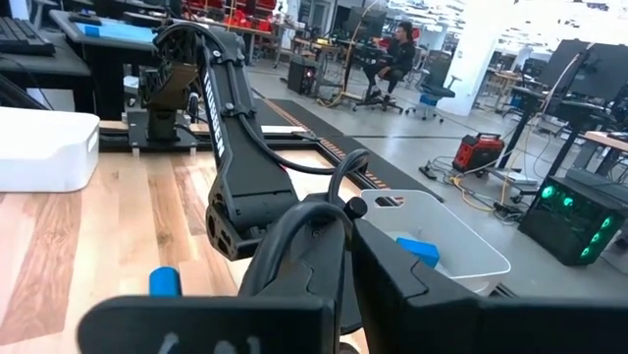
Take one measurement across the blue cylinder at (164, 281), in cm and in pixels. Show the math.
Real size ≈ 3.1 cm
Edges: (149, 281), (180, 281)
Size in the image = 180 - 149 = 31 px
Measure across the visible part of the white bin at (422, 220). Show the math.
Real size ≈ 21.2 cm
Edges: (374, 190), (501, 280)
Size in the image = √((501 - 374)² + (280 - 190)²) = 156 px
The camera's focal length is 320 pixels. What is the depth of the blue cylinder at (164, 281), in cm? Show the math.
Distance = focal length × real size / size in the image = 320 × 3.1 / 31 = 32.0 cm
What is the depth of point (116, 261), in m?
0.378
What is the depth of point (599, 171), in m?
2.626
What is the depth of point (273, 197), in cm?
26.5
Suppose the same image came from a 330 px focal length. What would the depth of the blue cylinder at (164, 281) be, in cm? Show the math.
Distance = focal length × real size / size in the image = 330 × 3.1 / 31 = 33.0 cm
